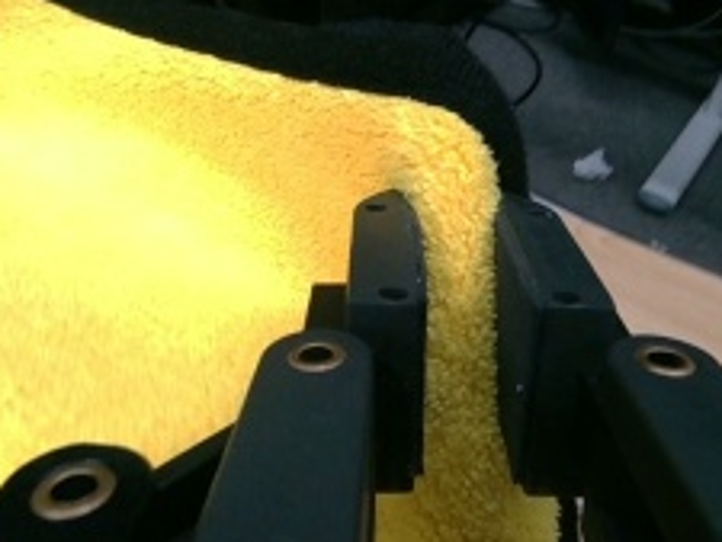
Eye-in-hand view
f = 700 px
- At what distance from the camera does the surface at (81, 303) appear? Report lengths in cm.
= 12.8
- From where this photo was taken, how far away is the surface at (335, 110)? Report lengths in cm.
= 11.3
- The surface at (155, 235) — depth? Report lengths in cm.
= 14.1
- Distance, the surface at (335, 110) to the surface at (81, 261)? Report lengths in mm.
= 61
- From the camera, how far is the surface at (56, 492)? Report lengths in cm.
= 5.8
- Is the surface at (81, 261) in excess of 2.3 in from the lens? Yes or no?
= Yes.
